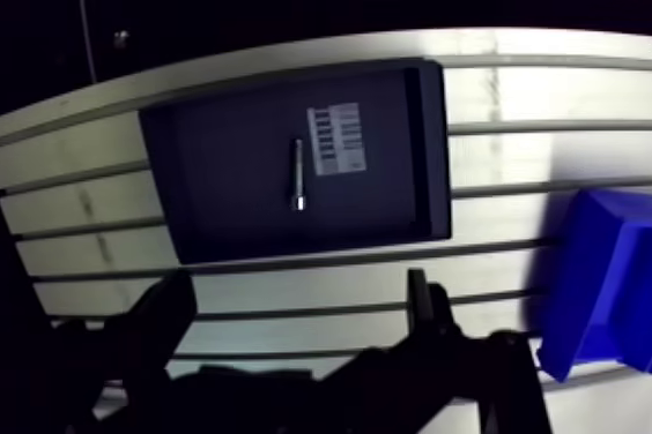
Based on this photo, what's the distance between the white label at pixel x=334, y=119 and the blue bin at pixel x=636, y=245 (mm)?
Approximately 286 mm
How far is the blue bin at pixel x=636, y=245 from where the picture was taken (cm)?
Approximately 35.5 cm
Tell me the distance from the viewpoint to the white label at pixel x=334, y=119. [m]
Approximately 0.300 m
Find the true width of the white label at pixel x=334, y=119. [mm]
Approximately 34 mm
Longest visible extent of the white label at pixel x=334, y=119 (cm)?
Approximately 4.9 cm
